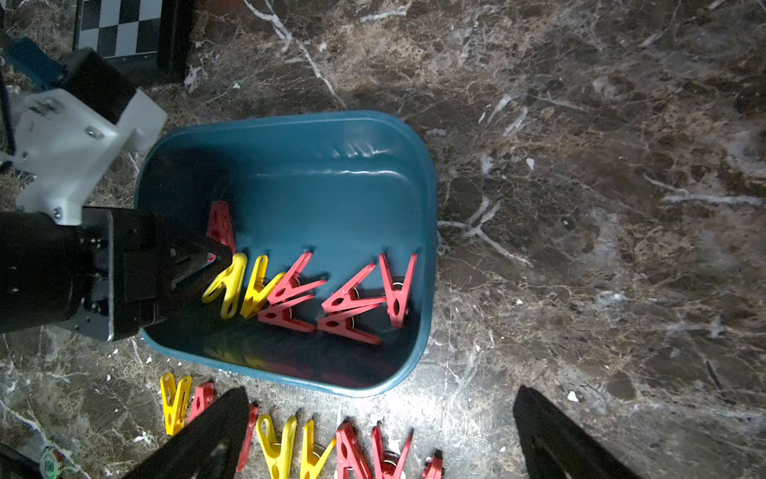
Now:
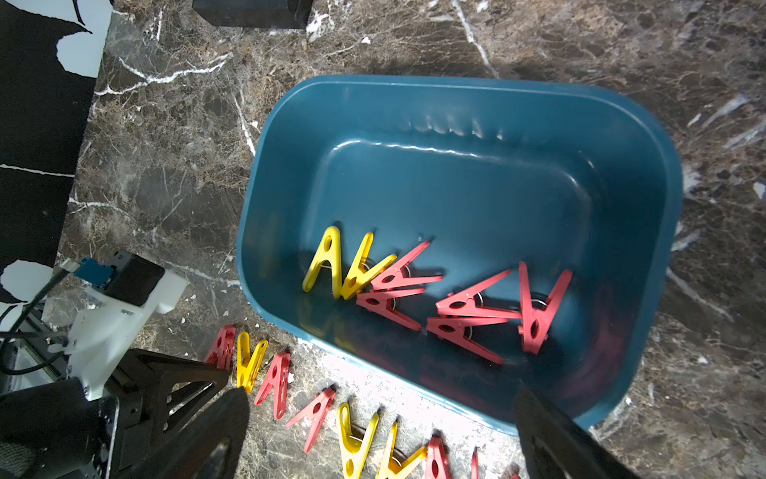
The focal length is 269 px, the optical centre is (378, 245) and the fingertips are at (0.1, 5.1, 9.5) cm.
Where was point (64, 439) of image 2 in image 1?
out of view
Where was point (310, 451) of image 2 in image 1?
[244, 469]
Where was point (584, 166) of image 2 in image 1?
[408, 167]
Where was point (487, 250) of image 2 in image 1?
[356, 249]
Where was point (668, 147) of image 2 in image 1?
[423, 149]
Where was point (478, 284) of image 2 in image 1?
[350, 280]
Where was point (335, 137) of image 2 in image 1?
[219, 176]
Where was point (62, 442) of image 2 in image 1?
out of view
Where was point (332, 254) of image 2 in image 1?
[230, 280]
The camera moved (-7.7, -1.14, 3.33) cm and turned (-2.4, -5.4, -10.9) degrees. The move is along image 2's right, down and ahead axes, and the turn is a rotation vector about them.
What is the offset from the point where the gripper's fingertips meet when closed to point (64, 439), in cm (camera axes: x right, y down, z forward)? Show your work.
In image 1: out of view, so can't triangulate
Depth ≈ 16.6 cm
Right of the camera ≈ -19.5 cm
Down from the camera ≈ 11.2 cm
Offset = (right, down, depth) − fingertips = (-19.5, 11.2, 16.6) − (0.1, 5.1, 9.5) = (-19.6, 6.1, 7.1) cm
Is that point where the fingertips would close? no
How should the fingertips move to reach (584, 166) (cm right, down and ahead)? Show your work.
In image 1: (408, 167)
Lens distortion: small
Corrected for the turn = (408, 167) rotated by (2.4, 5.4, 10.9) degrees = (450, 163)
Shift in x = 450 − 584 = -134 px
Pixels from centre = 450 − 378 = 72 px
Depth = (focal length × move right − pixels from centre × move ahead) / shift = (269 × (-7.7) − 72 × 3.33) / (-134) = (-2071.3 − 239.76) / (-134) = -2311.06 / (-134) = 17.2 cm
Right of the camera ≈ 13.2 cm
Down from the camera ≈ -4.8 cm
Offset = (right, down, depth) − fingertips = (13.2, -4.8, 17.2) − (0.1, 5.1, 9.5) = (13.1, -9.9, 7.7) cm
Is that point where the fingertips would close? no
